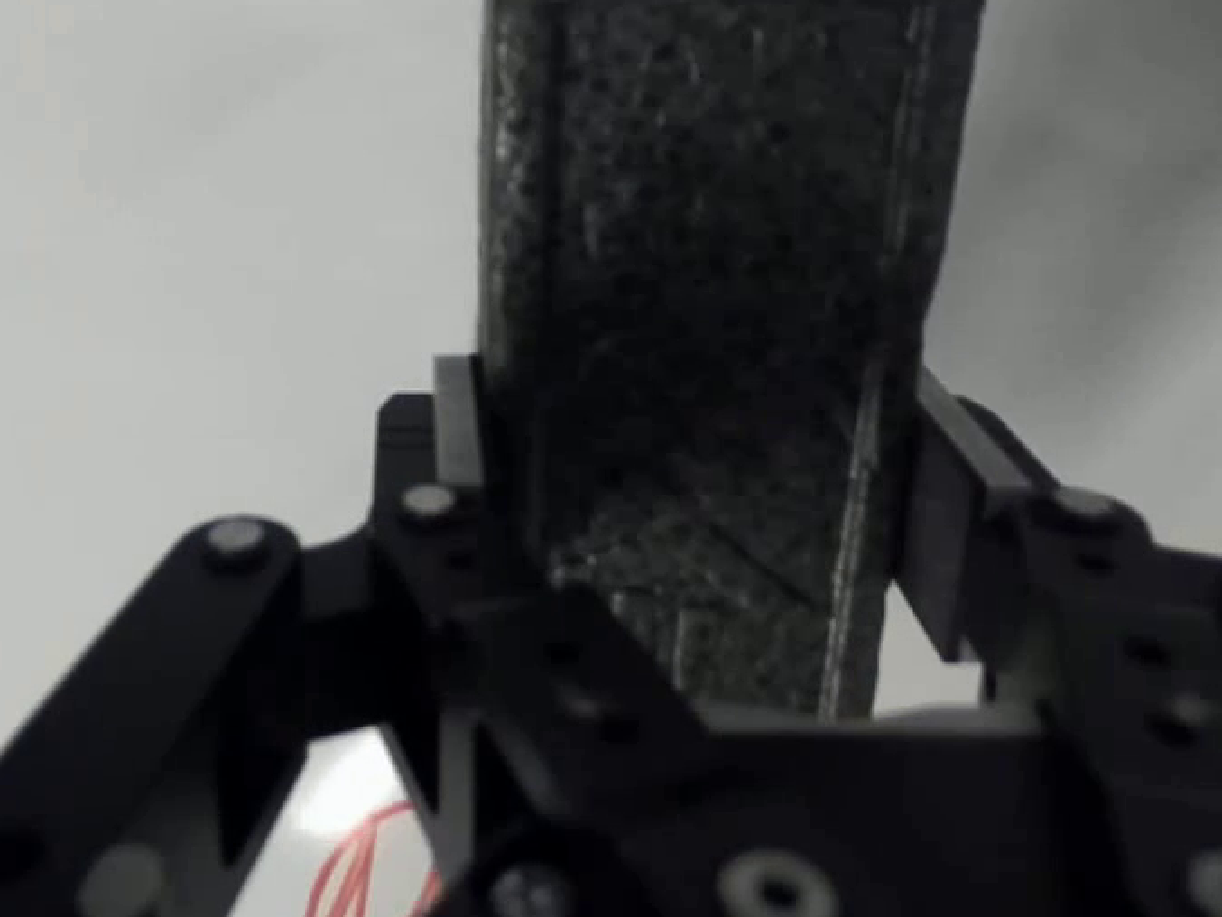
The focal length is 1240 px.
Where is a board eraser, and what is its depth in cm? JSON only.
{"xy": [726, 51], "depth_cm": 13.3}
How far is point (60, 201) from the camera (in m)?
0.297
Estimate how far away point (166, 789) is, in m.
0.092
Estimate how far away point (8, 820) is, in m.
0.086
